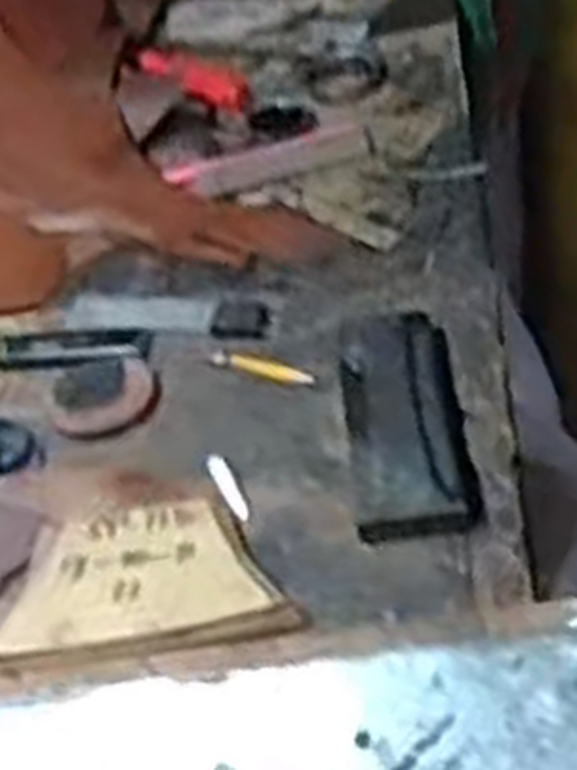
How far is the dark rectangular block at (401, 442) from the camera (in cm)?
73.3
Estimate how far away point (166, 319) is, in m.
0.80
